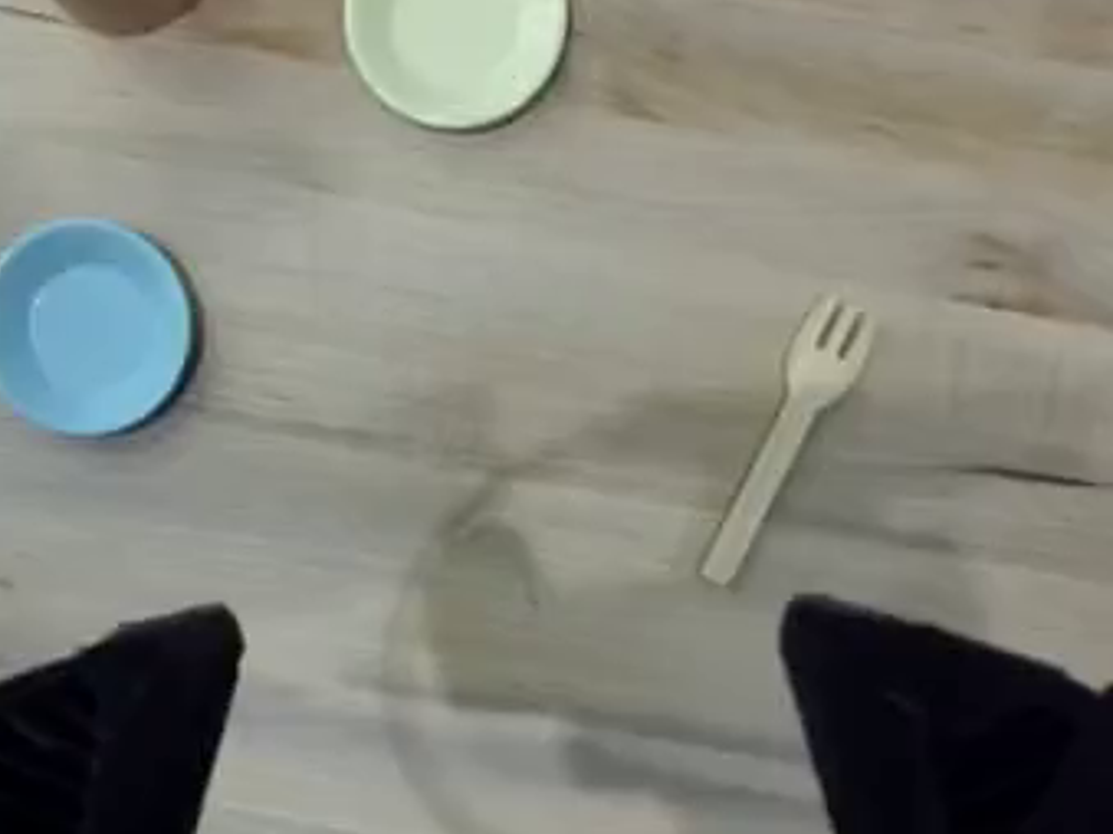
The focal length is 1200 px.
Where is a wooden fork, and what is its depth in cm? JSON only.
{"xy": [783, 441], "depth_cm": 44.0}
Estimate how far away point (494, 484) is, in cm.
44.8
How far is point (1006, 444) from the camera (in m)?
0.442
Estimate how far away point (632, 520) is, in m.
0.448
